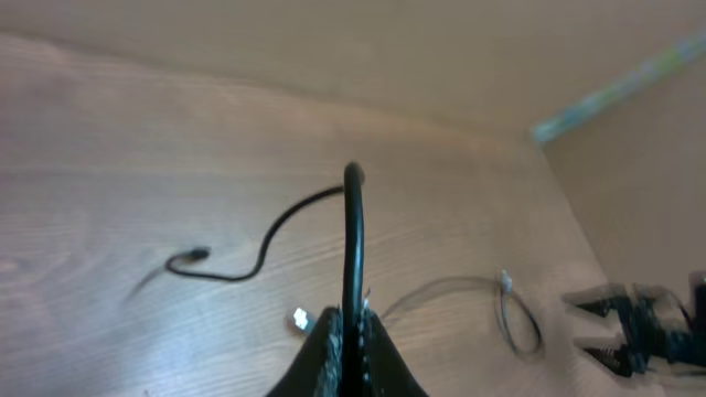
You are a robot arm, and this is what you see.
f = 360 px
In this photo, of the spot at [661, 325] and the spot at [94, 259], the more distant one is the spot at [661, 325].
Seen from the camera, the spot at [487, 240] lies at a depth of 28 in.
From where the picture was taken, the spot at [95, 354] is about 12 in away.
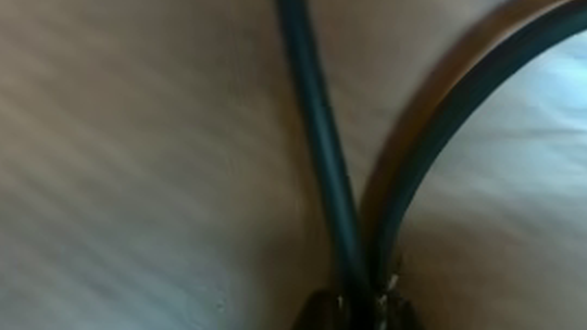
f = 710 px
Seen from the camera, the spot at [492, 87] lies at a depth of 4 in.
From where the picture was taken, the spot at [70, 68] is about 4 in away.
